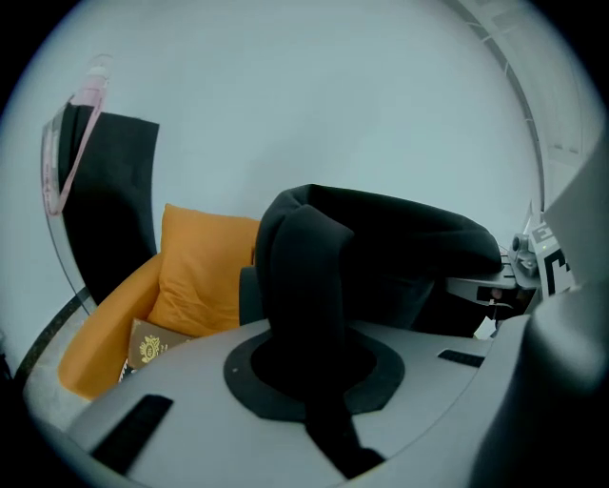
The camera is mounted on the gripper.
| depth at the point at (x=239, y=269) (centimetres) | 41.4 |
| camera depth of the point at (x=393, y=149) (centimetres) | 43.4 |
| closest between the point at (x=194, y=238) and the point at (x=394, y=156) | point at (x=194, y=238) |
| depth of the point at (x=224, y=121) (centimetres) | 35.4 |
